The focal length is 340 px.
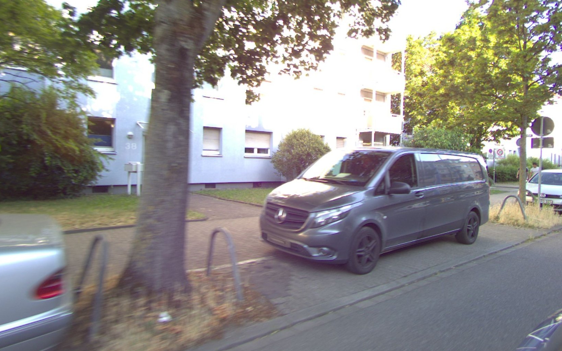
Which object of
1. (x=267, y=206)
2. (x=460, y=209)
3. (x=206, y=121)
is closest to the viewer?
(x=267, y=206)

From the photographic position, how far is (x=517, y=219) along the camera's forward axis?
9664 mm

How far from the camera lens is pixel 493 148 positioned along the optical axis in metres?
30.9

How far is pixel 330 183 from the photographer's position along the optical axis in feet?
17.5

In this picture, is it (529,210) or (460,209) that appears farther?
(529,210)

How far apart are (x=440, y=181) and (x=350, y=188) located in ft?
6.87

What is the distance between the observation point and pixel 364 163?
271 inches

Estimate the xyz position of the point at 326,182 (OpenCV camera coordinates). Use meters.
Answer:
(0.73, 0.10, 5.62)

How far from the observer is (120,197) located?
1110 centimetres

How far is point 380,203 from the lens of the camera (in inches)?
201

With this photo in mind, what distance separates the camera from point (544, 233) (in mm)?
8348

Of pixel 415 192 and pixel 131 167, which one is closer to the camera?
pixel 415 192

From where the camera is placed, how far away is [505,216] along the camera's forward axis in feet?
32.3

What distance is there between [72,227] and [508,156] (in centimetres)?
3995

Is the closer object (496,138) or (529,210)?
(529,210)

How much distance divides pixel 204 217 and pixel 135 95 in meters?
8.21

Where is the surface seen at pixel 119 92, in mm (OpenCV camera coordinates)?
(-6544, -3258, 13488)

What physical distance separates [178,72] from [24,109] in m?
8.27

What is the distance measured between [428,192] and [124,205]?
24.8 feet

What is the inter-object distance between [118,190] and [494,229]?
43.0 feet

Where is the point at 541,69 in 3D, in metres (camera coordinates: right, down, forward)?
(8.20, -3.22, 11.09)

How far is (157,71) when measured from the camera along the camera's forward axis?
3.44 metres

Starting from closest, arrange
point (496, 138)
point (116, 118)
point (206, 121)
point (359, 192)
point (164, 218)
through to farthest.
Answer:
point (359, 192) < point (164, 218) < point (116, 118) < point (206, 121) < point (496, 138)
